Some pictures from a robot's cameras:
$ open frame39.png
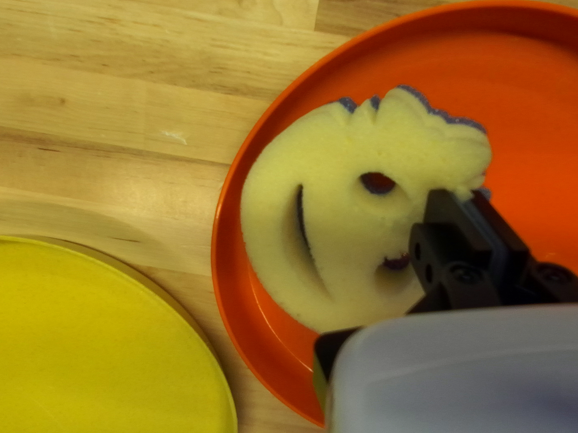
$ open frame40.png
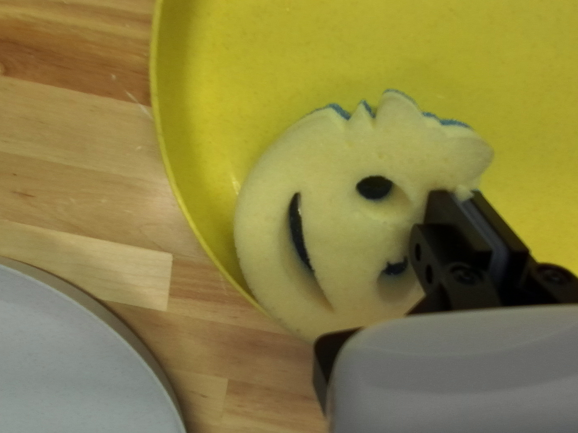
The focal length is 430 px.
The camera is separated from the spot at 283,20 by 18.1cm.
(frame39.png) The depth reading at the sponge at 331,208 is 16.1cm.
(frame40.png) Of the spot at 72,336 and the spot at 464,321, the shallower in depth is the spot at 464,321.
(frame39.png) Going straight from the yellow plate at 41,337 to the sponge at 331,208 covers 22.1cm.
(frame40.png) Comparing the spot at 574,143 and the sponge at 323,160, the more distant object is the spot at 574,143.
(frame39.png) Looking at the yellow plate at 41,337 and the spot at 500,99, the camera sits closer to the spot at 500,99.
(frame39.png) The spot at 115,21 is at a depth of 20.5cm.
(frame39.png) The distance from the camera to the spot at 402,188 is 15.7cm.
